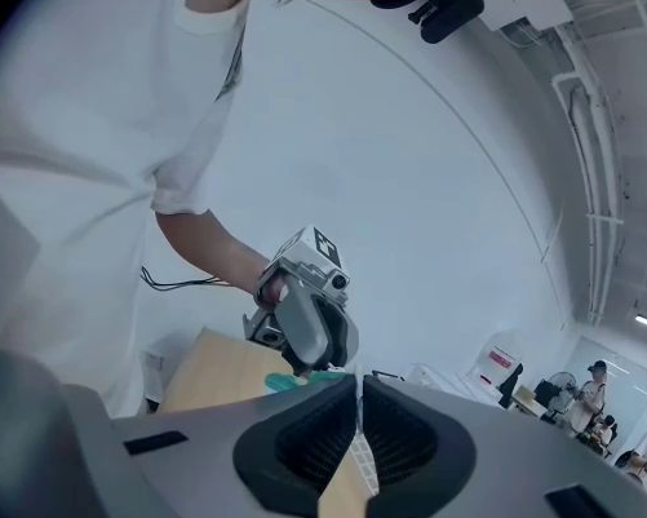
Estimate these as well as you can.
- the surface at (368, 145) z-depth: 76 centimetres
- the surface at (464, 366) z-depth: 114 centimetres
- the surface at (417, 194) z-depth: 83 centimetres
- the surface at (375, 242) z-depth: 83 centimetres
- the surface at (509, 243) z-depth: 101 centimetres
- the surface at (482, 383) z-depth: 105 centimetres
